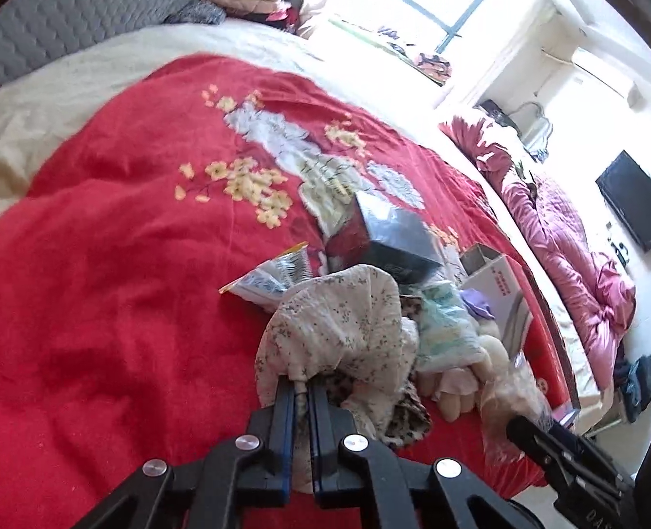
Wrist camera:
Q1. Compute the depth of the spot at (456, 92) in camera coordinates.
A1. Roughly 2.531 m.

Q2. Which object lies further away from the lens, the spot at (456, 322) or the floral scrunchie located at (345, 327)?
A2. The spot at (456, 322) is further.

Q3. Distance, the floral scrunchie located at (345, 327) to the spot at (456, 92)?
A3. Somewhere around 3.336 m.

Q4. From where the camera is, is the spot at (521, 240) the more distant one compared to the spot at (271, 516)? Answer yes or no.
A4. yes

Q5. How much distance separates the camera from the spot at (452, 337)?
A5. Roughly 0.212 m from the viewpoint.

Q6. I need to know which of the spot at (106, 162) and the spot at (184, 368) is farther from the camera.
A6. The spot at (106, 162) lies farther out.

